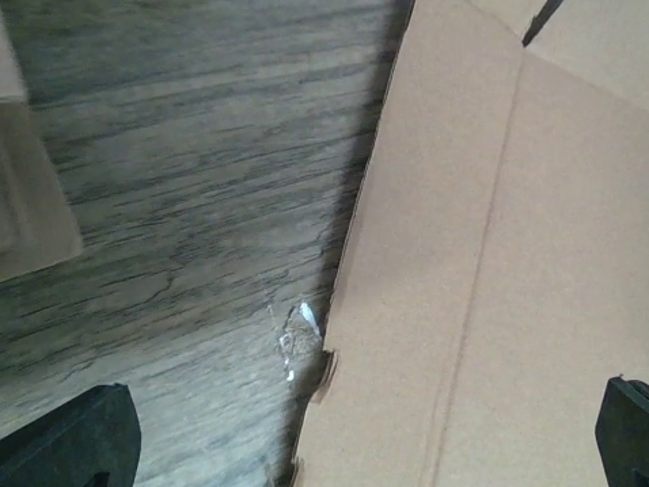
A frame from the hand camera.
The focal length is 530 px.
Q: Pixel x=629, y=474 and pixel x=143, y=227: which of them is farther from the lens?
a: pixel x=143, y=227 b: pixel x=629, y=474
A: a: pixel x=143, y=227
Q: What is the distance between pixel x=143, y=227 and pixel x=48, y=167, measured point to point?
a: 4.6 cm b: 2.8 cm c: 7.3 cm
A: b: 2.8 cm
Q: In terms of depth, which comes first from the camera: pixel x=48, y=167 or pixel x=292, y=12?
a: pixel x=292, y=12 b: pixel x=48, y=167
A: b: pixel x=48, y=167
